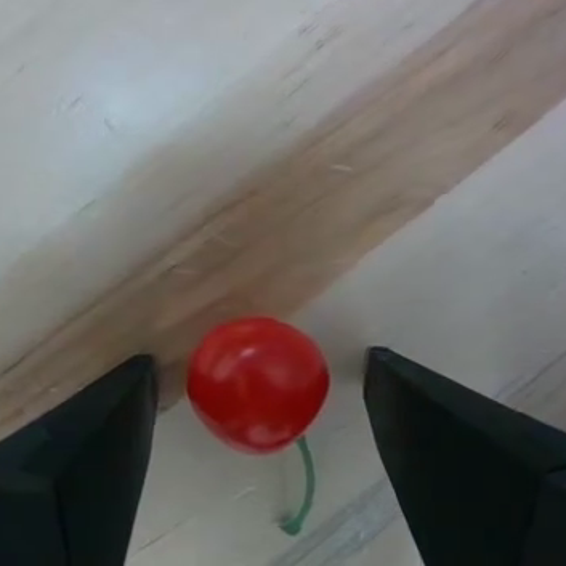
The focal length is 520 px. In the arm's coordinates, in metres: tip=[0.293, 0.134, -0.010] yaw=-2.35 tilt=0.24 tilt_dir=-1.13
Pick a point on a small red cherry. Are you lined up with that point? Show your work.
Small red cherry: at (255, 382)
Where the gripper would land: (257, 373)
Offset right in the picture ≈ -0.003 m
Offset up in the picture ≈ 0.004 m
Picture right, in the arm's axes = (cos(yaw), sin(yaw)) = (cos(-2.35), sin(-2.35)) = (-0.703, -0.711)
Picture up, in the arm's axes = (-sin(yaw), cos(yaw)) = (0.711, -0.703)
Move = offset right · picture right + offset up · picture up = -0.003 · (-0.703, -0.711) + 0.004 · (0.711, -0.703) = (0.005, -0.001) m
New position = tip + move = (0.293, 0.134) + (0.005, -0.001) = (0.298, 0.133) m
Length of the move = √(0.005² + (-0.001)²) = 0.005 m
Lined up (within 0.02 m)? 0.005 < 0.02, so yes
